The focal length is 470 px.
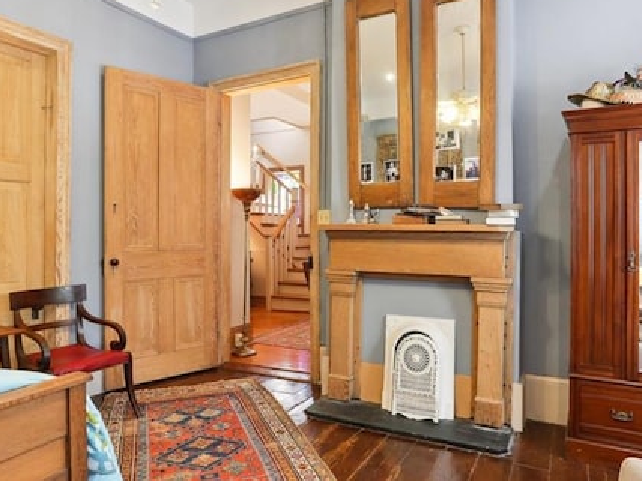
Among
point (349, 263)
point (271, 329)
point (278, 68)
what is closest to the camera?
point (349, 263)

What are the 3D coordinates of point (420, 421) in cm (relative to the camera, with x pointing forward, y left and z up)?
(278, -60, -107)

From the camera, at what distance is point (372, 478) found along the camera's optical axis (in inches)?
88.3

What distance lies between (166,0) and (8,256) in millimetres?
2354

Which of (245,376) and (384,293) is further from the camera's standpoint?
(245,376)

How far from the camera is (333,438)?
2691 millimetres

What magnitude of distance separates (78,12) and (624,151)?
3.55m

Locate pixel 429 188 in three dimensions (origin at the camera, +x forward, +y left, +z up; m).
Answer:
(2.90, -0.69, 0.33)

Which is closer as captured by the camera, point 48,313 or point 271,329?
point 48,313

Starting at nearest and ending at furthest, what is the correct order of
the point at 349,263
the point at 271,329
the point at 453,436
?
the point at 453,436 < the point at 349,263 < the point at 271,329

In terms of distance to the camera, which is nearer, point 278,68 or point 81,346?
point 81,346

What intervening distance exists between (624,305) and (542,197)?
2.72 ft

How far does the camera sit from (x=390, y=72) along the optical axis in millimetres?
3025

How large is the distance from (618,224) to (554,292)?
2.20ft

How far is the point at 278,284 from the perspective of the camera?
7328 millimetres

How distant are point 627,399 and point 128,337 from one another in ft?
10.5

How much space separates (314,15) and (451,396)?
2.93 m

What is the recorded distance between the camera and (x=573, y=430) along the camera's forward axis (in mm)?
2391

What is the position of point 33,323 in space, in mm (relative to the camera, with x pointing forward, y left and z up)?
(3121, 1843, -533)

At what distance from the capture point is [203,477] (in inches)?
88.2

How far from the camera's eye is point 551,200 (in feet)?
9.19

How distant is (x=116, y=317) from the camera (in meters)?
3.46

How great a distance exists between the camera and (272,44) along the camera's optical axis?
12.5ft
